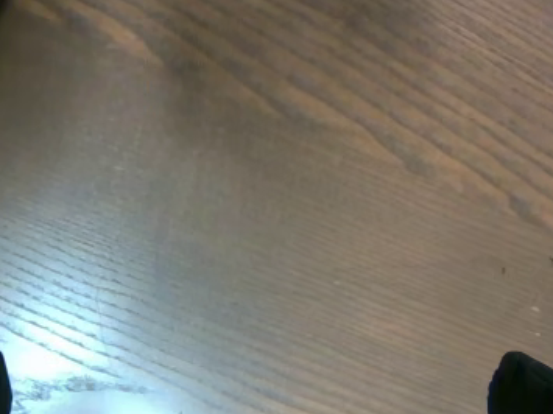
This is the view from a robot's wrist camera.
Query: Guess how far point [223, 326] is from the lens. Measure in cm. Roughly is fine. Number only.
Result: 31
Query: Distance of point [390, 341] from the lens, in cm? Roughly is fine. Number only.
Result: 33
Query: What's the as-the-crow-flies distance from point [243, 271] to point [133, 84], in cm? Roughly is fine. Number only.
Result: 13
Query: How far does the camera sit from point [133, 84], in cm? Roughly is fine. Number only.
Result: 28
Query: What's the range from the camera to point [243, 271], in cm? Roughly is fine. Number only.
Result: 31
